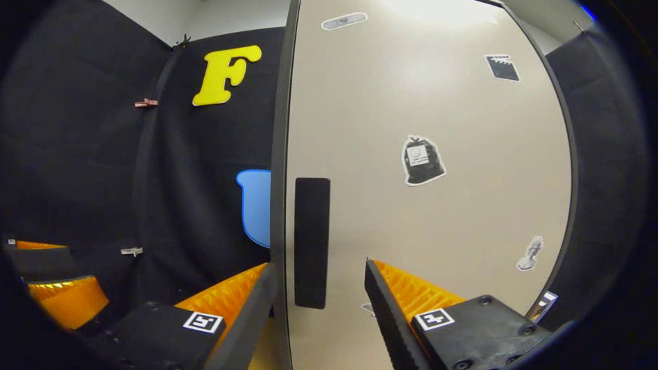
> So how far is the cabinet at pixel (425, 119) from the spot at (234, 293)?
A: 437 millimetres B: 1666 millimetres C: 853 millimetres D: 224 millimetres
D
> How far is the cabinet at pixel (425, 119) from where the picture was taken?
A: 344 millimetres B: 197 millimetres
B
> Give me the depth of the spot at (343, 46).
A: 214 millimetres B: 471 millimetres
A
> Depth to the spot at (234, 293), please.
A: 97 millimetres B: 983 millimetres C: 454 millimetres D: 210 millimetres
A
